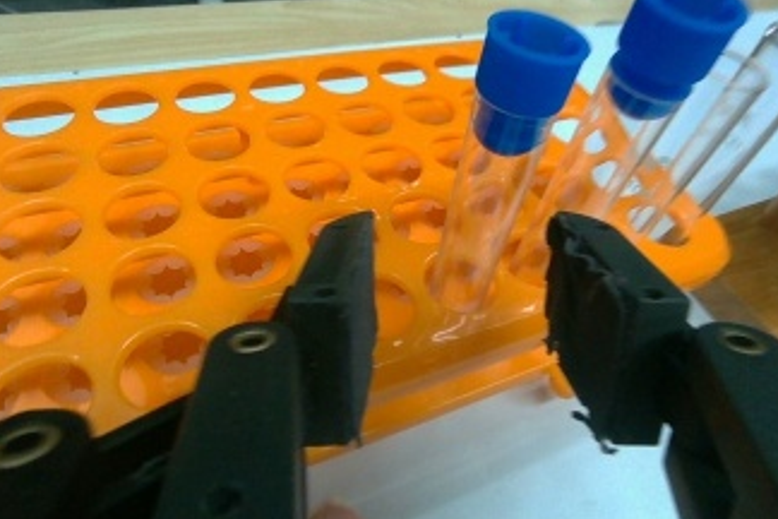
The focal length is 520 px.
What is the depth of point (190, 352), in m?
0.113
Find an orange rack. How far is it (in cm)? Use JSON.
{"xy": [123, 198], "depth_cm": 13.3}
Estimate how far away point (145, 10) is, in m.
0.316
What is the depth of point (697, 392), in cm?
6.3
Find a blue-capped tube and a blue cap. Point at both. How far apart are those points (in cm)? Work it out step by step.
Blue-capped tube: pixel (534, 49), depth ≈ 8.3 cm
Blue cap: pixel (690, 13), depth ≈ 7.8 cm
Offset across the image ≈ 2.3 cm
Depth offset = 8.3 − 7.8 = 0.5 cm
Distance = √(offset across the image² + depth offset²) = √(2.3² + 0.5²) = 2.4 cm
